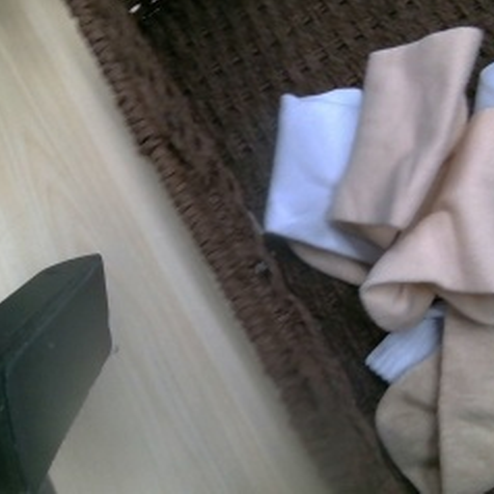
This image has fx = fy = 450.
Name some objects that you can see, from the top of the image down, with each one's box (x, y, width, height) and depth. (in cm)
- beige sock: [332, 27, 150, 220]; 20.0 cm
- white sock: [266, 89, 116, 175]; 23.2 cm
- beige sock: [289, 241, 83, 43]; 23.1 cm
- white sock: [365, 303, 79, 81]; 21.3 cm

